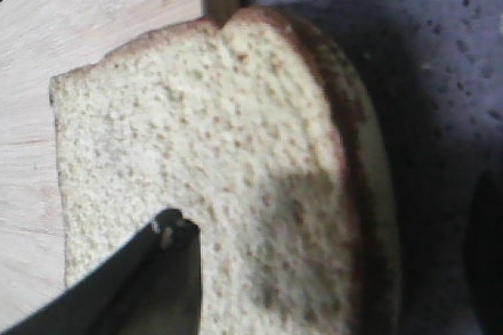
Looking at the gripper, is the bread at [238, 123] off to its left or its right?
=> left
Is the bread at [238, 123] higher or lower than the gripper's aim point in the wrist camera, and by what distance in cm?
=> up 1.2 cm
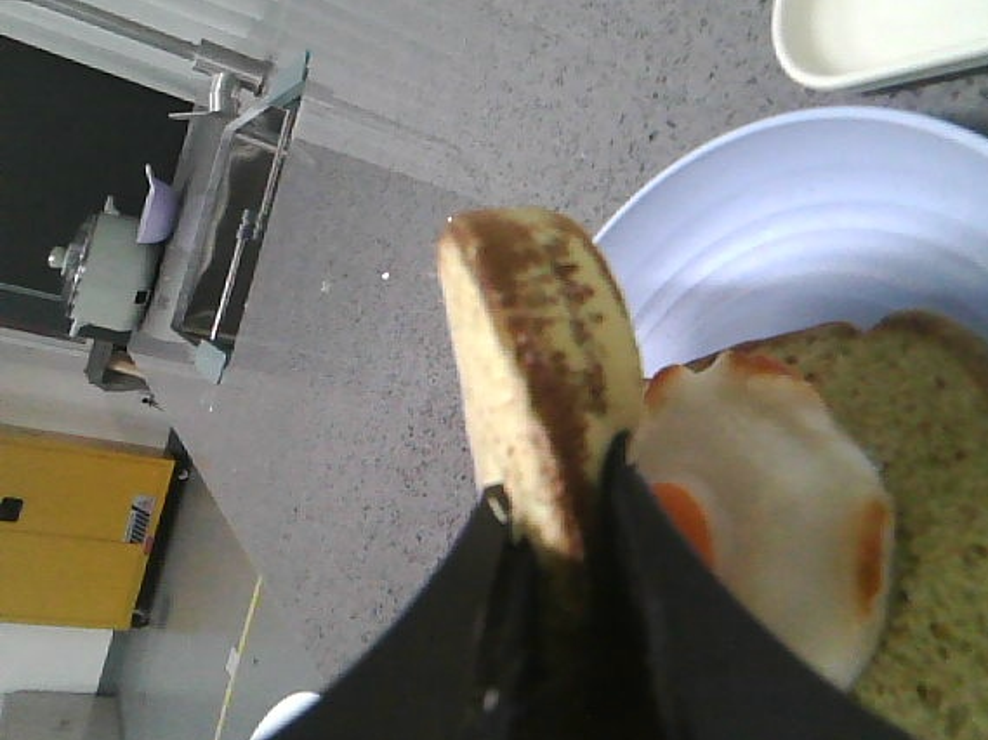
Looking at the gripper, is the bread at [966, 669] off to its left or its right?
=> right
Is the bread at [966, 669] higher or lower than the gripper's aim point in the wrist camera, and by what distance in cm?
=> down 3.8 cm
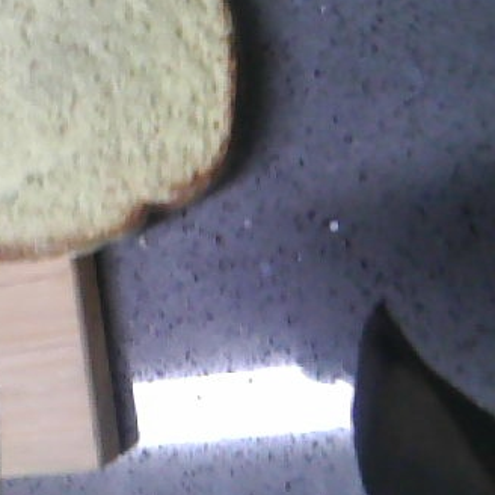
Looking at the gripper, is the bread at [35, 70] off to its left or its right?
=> left
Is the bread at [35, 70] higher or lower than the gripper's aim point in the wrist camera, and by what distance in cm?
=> up 2.4 cm
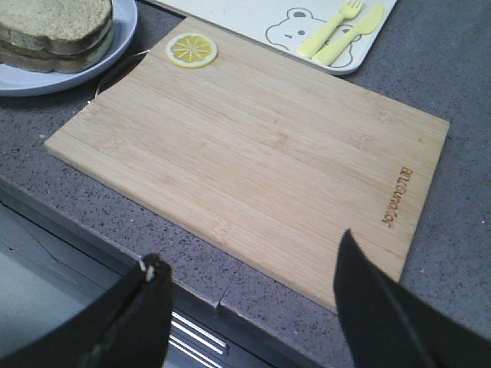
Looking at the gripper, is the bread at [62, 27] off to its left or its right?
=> left
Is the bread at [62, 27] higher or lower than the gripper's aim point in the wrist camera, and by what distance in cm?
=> up 7.6 cm
